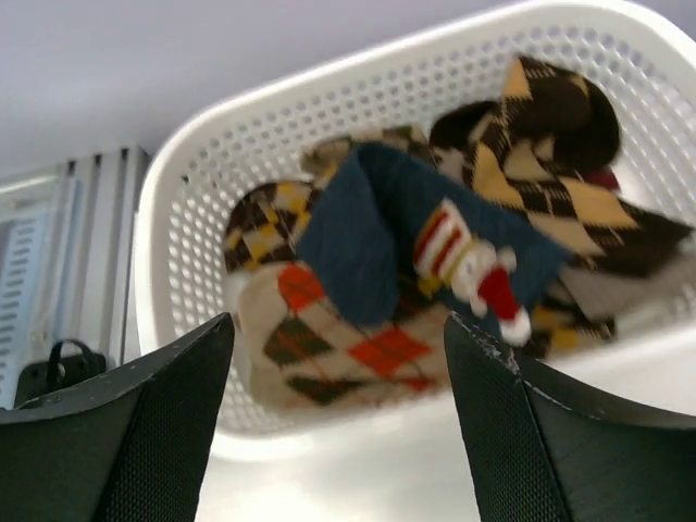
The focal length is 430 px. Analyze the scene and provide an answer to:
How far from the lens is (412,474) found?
263 millimetres

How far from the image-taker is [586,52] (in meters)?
0.297

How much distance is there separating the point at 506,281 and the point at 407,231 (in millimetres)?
65

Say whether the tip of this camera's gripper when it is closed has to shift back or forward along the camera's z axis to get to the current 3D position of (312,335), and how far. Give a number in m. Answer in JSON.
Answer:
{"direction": "forward", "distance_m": 0.122}

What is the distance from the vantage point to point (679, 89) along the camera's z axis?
10.05 inches

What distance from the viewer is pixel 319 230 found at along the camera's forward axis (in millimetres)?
248

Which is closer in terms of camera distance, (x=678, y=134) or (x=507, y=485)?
(x=507, y=485)

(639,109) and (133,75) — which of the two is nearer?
(639,109)

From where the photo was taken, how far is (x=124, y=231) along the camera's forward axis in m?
0.385

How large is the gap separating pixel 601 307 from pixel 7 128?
1.647 ft

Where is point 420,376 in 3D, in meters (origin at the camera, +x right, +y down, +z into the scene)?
(0.043, 0.067, 0.253)

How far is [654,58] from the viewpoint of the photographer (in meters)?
0.264

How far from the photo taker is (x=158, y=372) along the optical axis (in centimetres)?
9.2

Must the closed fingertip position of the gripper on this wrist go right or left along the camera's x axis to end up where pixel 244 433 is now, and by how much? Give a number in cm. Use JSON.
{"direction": "left", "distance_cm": 4.9}

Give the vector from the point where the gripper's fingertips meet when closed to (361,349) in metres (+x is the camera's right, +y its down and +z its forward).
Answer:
(0.012, 0.034, 0.121)

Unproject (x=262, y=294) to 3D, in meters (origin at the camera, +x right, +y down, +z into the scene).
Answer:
(-0.058, 0.020, 0.289)

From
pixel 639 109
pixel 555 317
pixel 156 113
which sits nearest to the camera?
pixel 555 317

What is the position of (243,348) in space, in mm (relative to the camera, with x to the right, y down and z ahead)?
(-71, 57, 288)

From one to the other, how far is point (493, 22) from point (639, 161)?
14.1 cm

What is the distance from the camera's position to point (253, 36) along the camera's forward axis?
0.339 m

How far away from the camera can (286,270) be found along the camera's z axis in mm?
290

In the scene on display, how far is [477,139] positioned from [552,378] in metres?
0.236

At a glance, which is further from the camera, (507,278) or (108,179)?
(108,179)

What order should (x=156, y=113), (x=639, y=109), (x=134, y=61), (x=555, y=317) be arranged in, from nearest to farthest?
(x=555, y=317) → (x=639, y=109) → (x=134, y=61) → (x=156, y=113)

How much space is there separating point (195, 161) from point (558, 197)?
256 mm

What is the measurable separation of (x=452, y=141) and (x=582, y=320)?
6.18 inches

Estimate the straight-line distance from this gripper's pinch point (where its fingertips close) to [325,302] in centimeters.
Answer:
12.7
